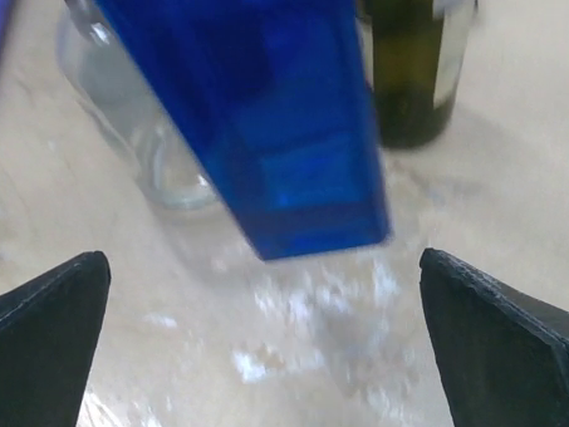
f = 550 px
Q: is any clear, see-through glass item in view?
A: Yes, there is.
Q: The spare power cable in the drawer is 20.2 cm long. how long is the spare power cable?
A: 20.2 cm
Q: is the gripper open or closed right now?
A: The gripper is open.
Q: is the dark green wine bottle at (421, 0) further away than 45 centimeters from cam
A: nope
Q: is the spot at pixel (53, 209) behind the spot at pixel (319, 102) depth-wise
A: yep
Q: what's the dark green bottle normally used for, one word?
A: Storage
